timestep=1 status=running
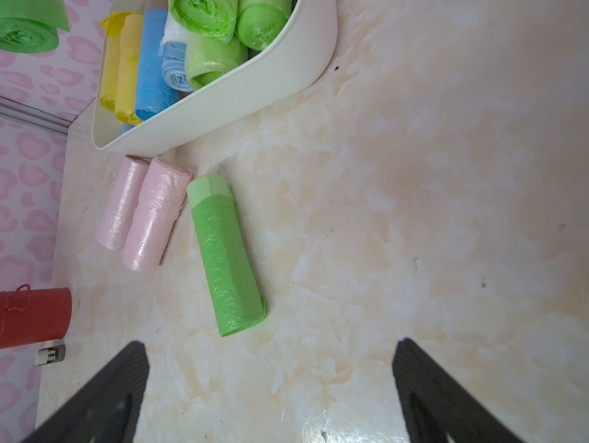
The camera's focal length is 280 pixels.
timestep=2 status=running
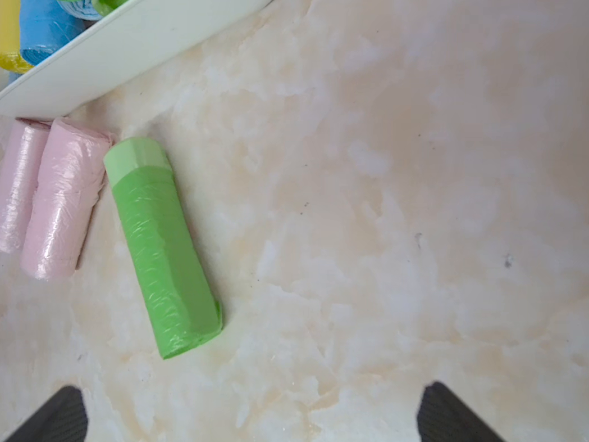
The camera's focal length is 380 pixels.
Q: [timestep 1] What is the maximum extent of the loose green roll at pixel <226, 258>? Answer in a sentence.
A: The length of the loose green roll at pixel <226, 258> is about 14.7 cm.
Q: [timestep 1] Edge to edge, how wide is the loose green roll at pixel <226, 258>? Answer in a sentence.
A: A gripper closing on the loose green roll at pixel <226, 258> needs an opening of about 4.3 cm.
